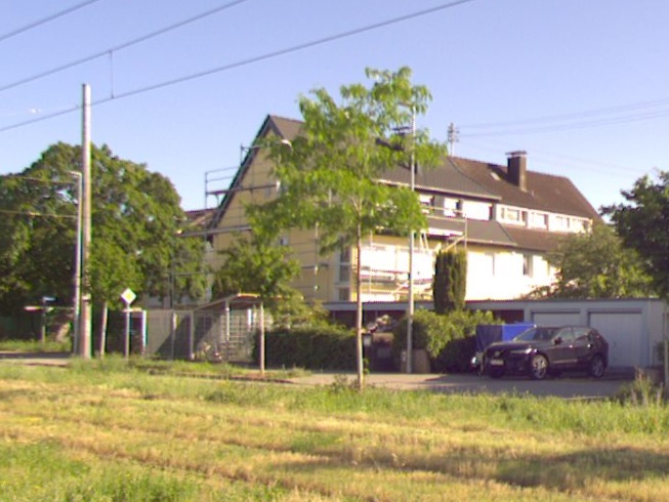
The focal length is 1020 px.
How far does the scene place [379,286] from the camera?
160 ft

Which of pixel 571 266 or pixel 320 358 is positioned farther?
pixel 571 266

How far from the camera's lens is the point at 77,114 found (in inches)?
1821

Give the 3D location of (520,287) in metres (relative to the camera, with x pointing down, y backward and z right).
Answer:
(1.95, -56.68, 10.50)

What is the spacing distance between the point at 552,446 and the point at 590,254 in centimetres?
3781

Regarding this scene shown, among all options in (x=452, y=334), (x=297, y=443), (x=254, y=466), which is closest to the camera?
(x=254, y=466)

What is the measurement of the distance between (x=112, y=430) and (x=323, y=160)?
7.25m

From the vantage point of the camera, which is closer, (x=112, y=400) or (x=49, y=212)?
(x=112, y=400)

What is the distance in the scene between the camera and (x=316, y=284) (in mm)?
49552

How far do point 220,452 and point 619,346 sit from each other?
2363cm

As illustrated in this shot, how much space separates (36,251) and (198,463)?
5965 centimetres

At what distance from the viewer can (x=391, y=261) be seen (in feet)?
161

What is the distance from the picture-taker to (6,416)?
17675 millimetres

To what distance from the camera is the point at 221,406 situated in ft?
62.9

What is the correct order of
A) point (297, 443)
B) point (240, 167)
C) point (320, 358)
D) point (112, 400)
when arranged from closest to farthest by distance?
point (297, 443) < point (112, 400) < point (320, 358) < point (240, 167)

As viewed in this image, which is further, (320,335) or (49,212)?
(49,212)

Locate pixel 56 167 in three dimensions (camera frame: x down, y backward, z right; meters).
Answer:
(-4.85, -66.66, -16.38)

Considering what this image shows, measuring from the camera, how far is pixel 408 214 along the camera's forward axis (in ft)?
59.1

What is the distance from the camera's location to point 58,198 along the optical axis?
241 ft

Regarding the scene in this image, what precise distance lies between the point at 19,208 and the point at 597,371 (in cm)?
4392

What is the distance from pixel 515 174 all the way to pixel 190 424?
48745 millimetres

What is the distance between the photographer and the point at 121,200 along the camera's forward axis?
216 feet

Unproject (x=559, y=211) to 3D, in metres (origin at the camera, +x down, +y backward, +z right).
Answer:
(-2.39, -61.60, 13.85)
